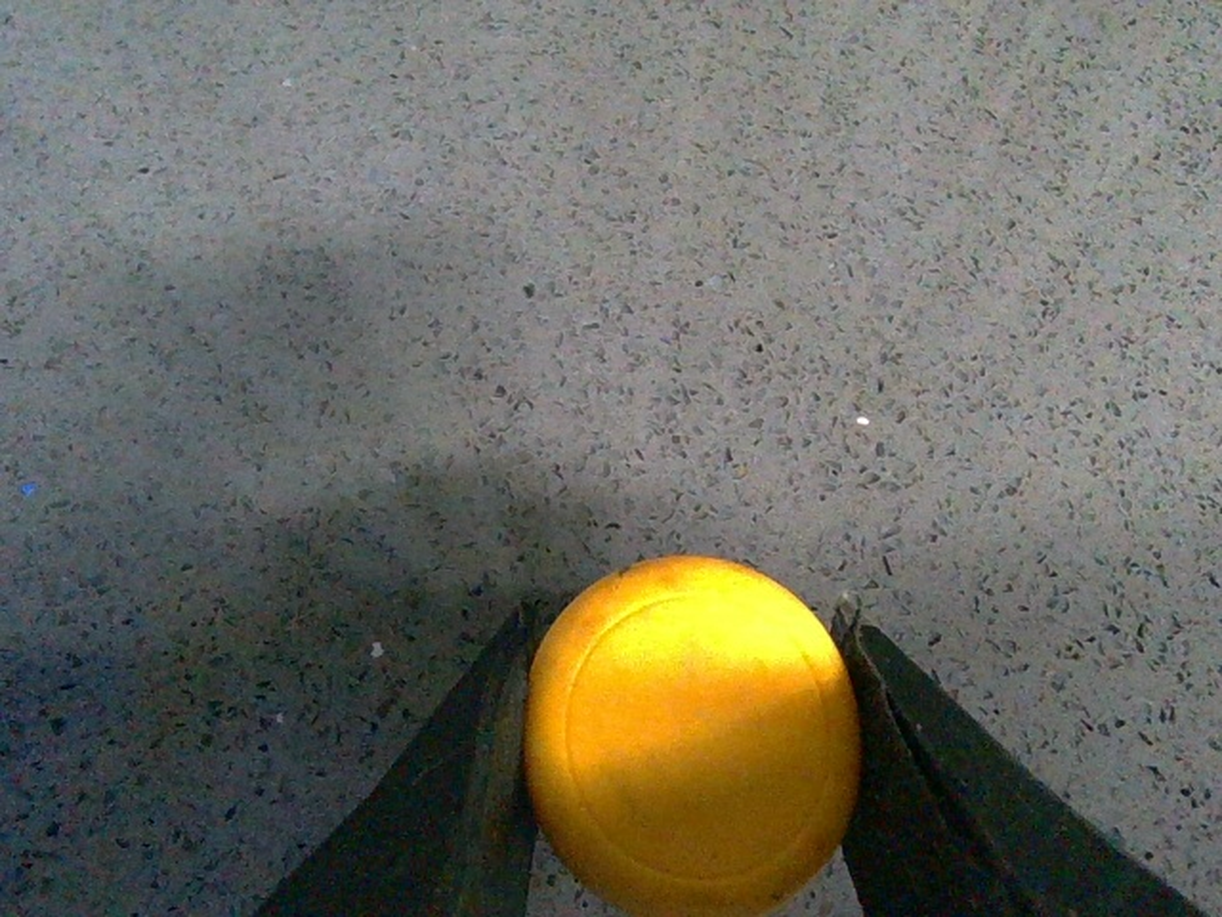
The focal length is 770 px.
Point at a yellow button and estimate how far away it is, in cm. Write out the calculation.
Pixel: (694, 740)
Edge pixels: (526, 736), (858, 736)
Apparent span = 858 - 526 = 332 px
Real span ≈ 3.7 cm
Depth = focal length * real span / apparent span = 770 * 3.7 / 332 = 8.6 cm
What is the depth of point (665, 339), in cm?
18.7
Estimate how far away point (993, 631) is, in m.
0.159
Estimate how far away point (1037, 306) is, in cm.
19.5
